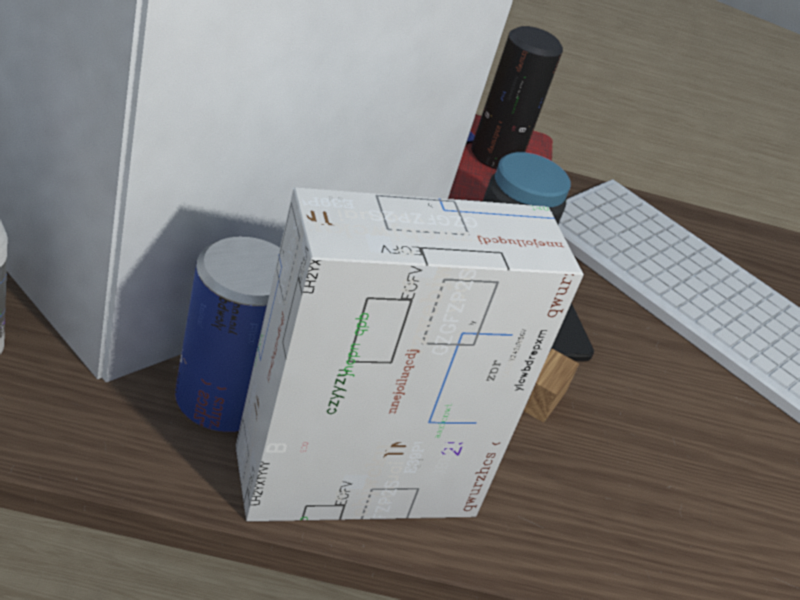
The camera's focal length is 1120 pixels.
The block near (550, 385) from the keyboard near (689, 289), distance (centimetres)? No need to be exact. It comes to 23 cm.
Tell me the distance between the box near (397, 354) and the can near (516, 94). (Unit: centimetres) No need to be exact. Straight line: 49 cm.
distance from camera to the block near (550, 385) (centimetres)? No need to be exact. About 83 cm from the camera.
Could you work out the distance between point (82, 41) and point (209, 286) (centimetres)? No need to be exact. roughly 16 cm
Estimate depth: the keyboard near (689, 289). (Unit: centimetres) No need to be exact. It's about 99 cm away.
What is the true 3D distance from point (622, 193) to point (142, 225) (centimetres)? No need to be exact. The distance is about 56 cm.
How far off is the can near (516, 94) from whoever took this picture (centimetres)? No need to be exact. 105 cm from the camera.
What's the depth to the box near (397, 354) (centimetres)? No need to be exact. Looks like 63 cm.
